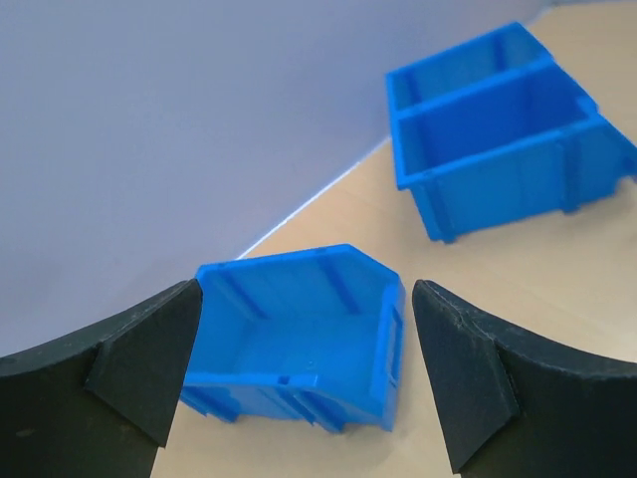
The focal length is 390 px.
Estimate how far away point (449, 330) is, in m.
0.111
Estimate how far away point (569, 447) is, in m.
0.061
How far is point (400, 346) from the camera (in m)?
0.392
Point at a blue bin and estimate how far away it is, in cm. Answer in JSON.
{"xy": [300, 341], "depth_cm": 47.7}
